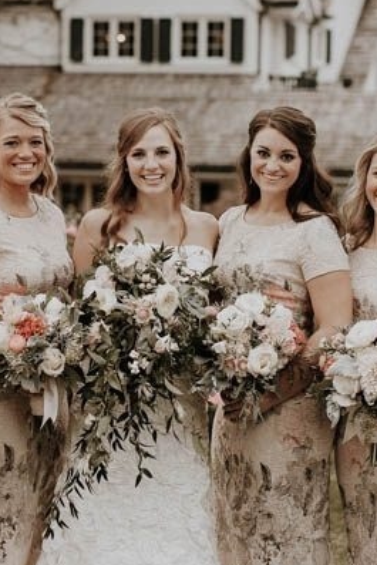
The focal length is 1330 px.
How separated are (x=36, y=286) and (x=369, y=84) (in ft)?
91.2

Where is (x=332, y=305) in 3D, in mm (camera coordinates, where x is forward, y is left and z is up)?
(5370, -573, -90)

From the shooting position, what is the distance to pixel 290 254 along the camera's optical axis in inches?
214

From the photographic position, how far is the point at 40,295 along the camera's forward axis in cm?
523

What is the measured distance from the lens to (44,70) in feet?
100

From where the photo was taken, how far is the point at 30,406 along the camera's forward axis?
545 cm

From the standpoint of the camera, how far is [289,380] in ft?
17.7

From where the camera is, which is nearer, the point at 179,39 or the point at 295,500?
the point at 295,500

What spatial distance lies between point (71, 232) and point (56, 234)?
8052 millimetres

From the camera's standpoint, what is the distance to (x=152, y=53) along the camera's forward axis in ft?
97.8

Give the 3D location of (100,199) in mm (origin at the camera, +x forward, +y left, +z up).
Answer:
(6022, 399, 374)

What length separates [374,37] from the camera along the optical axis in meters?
33.2

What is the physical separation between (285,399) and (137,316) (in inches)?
31.4

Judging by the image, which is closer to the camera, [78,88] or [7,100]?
[7,100]

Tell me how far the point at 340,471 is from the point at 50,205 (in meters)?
1.67

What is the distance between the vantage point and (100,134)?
92.2ft

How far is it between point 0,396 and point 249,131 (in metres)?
1.51

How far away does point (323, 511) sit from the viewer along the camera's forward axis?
5587 mm

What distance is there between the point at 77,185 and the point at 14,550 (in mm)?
23701

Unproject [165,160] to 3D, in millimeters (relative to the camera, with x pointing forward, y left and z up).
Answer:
(5522, 94, 507)

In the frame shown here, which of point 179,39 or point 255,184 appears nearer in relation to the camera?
point 255,184
